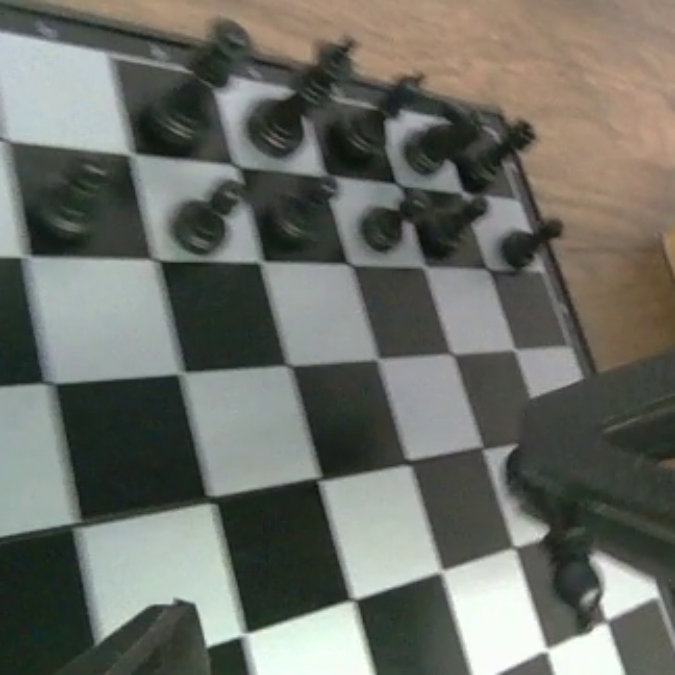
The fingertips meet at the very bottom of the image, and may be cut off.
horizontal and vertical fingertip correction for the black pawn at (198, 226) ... 7 cm to the left, 1 cm up
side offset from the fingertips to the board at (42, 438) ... 9 cm to the left
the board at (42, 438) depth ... 18 cm
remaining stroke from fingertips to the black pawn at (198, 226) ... 14 cm
